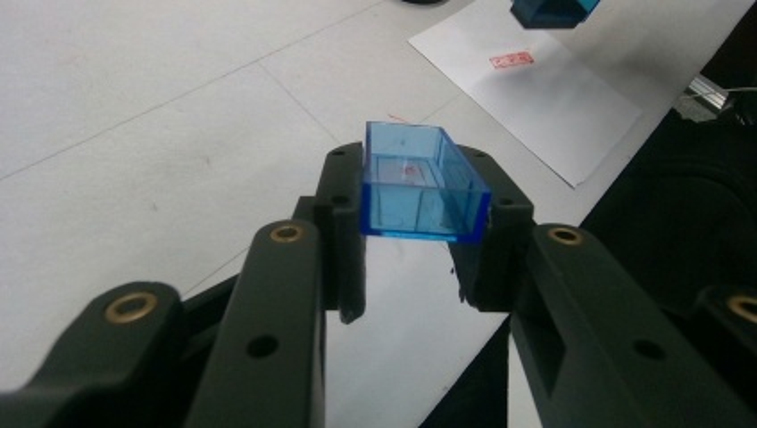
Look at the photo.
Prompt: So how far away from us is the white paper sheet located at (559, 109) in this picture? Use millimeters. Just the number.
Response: 266

